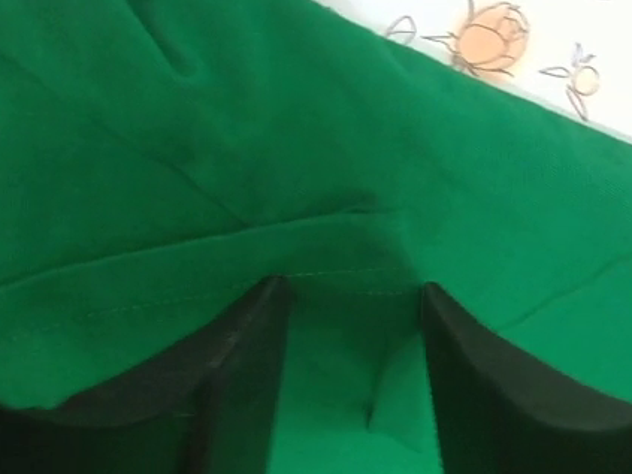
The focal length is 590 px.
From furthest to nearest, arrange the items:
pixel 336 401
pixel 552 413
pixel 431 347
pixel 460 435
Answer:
pixel 336 401 → pixel 431 347 → pixel 460 435 → pixel 552 413

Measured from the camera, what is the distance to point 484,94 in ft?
0.468

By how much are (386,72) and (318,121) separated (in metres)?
0.019

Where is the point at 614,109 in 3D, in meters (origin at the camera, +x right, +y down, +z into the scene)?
(0.083, -0.035, 0.155)

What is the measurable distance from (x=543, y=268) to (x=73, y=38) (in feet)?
0.423

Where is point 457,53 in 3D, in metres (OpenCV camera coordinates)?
(0.036, -0.047, 0.146)

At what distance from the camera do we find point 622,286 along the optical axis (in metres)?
0.166

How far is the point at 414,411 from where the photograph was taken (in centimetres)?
17.2

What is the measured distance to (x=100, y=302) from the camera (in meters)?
0.146

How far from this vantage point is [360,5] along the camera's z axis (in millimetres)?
139

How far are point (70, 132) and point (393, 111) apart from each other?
7.2cm

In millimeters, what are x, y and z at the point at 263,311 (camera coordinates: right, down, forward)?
(-10, 15, 120)

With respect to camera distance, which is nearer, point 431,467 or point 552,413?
point 552,413

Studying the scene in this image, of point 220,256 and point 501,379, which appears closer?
point 501,379

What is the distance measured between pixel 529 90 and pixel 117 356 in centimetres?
12.7

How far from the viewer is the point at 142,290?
14.7 cm

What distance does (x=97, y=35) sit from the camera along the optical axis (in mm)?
120

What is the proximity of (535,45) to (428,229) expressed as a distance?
55mm

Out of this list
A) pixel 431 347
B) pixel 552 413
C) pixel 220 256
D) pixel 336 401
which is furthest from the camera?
pixel 336 401

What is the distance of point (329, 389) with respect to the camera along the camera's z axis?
0.542 ft

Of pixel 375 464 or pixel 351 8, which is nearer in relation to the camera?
pixel 351 8

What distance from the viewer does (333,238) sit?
0.146 metres

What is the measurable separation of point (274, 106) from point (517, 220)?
0.071m
